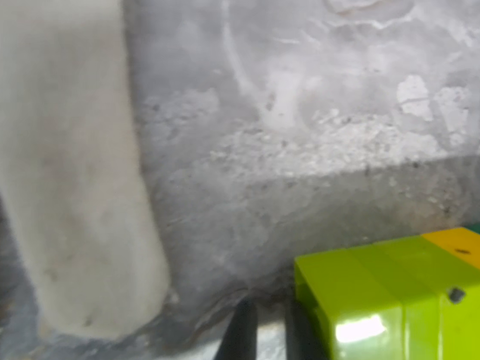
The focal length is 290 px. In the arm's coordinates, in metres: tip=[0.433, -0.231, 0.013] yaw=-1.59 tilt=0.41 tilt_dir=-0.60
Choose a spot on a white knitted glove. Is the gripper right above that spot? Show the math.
White knitted glove: at (44, 133)
Where the gripper would land: (272, 318)
Error right in the picture ≈ -0.056 m
Error up in the picture ≈ 0.059 m
Picture right, in the arm's axes = (cos(yaw), sin(yaw)) = (cos(-1.59), sin(-1.59)) = (-0.019, -1.000)
Picture up, in the arm's axes = (-sin(yaw), cos(yaw)) = (1.000, -0.019)
Move = error right * picture right + error up * picture up = -0.056 * (-0.019, -1.000) + 0.059 * (1.000, -0.019) = (0.060, 0.055) m
Target = tip + move = (0.433, -0.231) + (0.060, 0.055) = (0.493, -0.176) m
Length of the move = sqrt(0.060^2 + 0.055^2) = 0.081 m
Lined up (within 0.02 m)? 0.081 >= 0.02, so no
